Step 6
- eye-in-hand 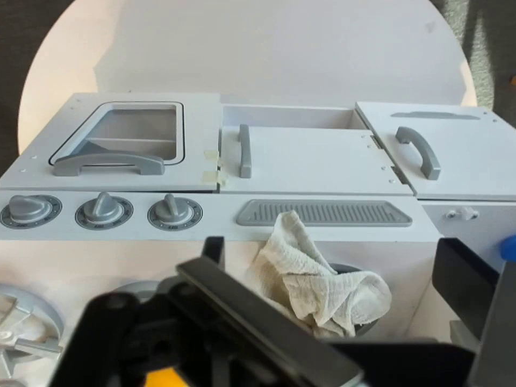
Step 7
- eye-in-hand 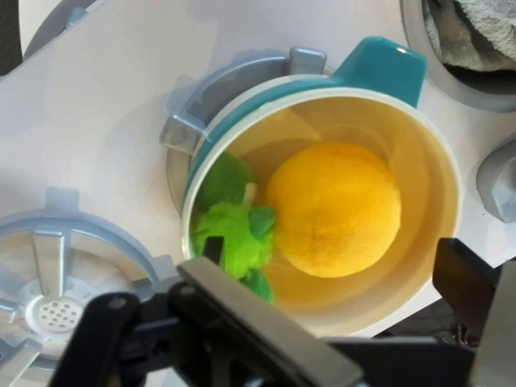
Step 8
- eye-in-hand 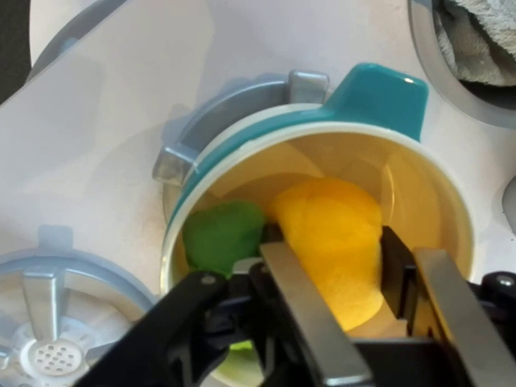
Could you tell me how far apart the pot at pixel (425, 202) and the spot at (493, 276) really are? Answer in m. 0.049 metres
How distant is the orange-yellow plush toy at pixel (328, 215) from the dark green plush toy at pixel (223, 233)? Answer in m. 0.043 metres
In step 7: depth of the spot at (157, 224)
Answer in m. 0.249 metres
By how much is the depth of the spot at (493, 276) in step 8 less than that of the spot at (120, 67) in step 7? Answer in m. 0.081 metres
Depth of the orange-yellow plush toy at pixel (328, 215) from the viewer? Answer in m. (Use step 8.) 0.155 metres
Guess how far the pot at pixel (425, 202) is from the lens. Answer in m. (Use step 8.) 0.168 metres
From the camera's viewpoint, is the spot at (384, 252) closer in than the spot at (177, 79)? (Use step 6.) yes
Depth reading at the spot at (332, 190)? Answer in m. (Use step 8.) 0.161 metres
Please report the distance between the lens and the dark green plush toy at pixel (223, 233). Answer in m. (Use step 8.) 0.159 metres
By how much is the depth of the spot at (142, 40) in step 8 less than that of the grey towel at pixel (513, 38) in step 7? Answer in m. 0.043 metres
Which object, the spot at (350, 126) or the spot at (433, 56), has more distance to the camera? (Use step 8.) the spot at (433, 56)
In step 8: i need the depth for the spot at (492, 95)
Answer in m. 0.224 metres
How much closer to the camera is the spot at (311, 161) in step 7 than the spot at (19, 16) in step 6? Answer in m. 1.127 metres
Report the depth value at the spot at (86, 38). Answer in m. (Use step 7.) 0.198 metres
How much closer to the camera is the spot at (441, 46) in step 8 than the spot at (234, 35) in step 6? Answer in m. 0.476 metres
